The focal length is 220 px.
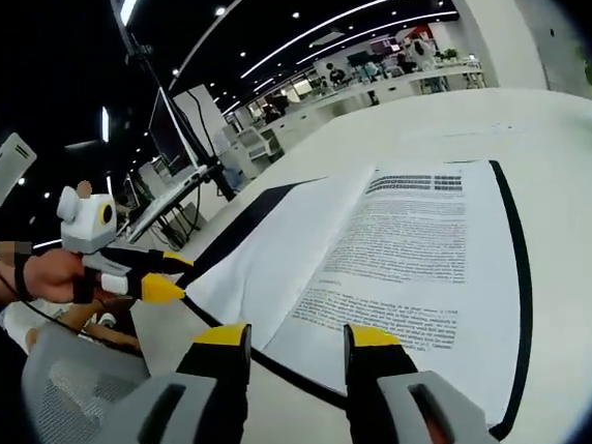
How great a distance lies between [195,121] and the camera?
3.809 metres

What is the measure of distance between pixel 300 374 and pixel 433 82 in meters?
4.721

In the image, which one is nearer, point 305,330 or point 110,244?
point 305,330

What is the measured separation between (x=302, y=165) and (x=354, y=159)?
177 millimetres

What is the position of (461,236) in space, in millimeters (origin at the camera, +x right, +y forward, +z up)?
(145, 152, -11)

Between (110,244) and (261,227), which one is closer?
(110,244)

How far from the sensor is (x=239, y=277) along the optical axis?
0.884 ft

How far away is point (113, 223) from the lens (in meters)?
0.209

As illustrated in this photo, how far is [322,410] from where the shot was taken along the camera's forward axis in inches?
4.11

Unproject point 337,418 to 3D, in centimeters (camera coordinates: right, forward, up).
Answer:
(2.8, 9.5, -12.5)

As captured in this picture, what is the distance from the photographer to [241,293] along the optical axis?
23.9 cm

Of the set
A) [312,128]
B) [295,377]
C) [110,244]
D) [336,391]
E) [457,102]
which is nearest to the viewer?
[336,391]

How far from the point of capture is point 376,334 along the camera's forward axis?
0.287 ft

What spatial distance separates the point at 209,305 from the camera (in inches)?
9.86

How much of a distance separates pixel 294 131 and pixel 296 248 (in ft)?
8.730

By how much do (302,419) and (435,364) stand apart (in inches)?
3.69

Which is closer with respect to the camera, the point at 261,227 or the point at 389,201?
the point at 389,201

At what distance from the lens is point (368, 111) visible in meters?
0.833

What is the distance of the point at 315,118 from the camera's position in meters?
2.408

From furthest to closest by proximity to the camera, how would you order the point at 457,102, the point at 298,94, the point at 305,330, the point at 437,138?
1. the point at 298,94
2. the point at 457,102
3. the point at 437,138
4. the point at 305,330

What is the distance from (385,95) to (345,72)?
364.6 centimetres

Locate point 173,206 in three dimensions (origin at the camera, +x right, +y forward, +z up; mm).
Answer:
(-304, 483, 42)

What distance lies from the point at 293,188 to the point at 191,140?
38.6 centimetres
